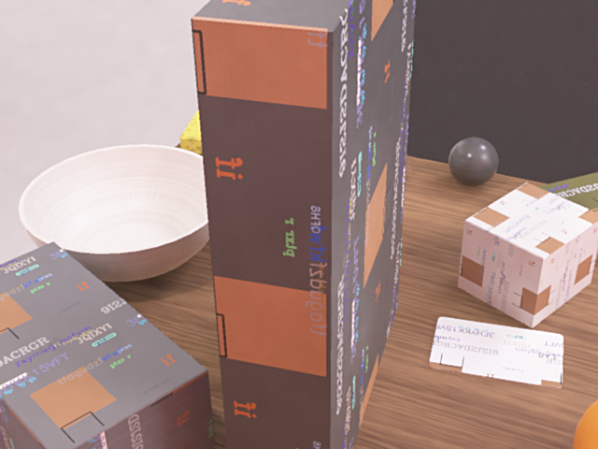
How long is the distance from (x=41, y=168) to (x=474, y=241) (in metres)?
2.10

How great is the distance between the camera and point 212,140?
381mm

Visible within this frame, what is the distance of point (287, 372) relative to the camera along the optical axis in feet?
1.45

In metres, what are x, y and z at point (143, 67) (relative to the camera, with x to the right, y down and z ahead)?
(-0.541, -0.545, 3.133)

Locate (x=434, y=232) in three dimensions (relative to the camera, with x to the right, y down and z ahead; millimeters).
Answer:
(111, 6, 733)

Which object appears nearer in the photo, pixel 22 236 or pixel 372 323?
pixel 372 323

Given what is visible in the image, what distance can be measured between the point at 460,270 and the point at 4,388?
33.0 centimetres

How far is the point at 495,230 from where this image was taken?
62.6 centimetres

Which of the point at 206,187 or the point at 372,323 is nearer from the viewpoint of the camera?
the point at 206,187

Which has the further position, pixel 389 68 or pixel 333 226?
pixel 389 68

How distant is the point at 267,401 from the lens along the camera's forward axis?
1.501 feet

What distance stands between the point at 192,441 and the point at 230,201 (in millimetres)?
193

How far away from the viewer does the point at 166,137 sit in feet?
8.85

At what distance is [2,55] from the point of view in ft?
10.64

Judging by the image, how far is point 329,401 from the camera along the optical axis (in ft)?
1.46

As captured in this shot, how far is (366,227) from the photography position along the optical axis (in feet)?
1.56

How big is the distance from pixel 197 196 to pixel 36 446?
299mm
